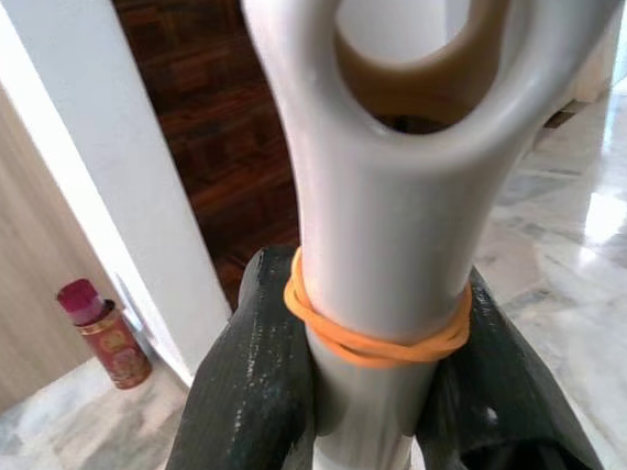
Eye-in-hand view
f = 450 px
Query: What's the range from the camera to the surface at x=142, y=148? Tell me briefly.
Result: The depth of the surface at x=142, y=148 is 78.2 centimetres.
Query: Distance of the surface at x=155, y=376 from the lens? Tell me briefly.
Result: The z-distance from the camera to the surface at x=155, y=376 is 115.9 centimetres.
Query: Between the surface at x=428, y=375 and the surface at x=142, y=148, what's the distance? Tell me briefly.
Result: As the crow flies, the surface at x=428, y=375 to the surface at x=142, y=148 is 80.1 centimetres.
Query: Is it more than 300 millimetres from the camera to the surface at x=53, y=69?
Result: Yes
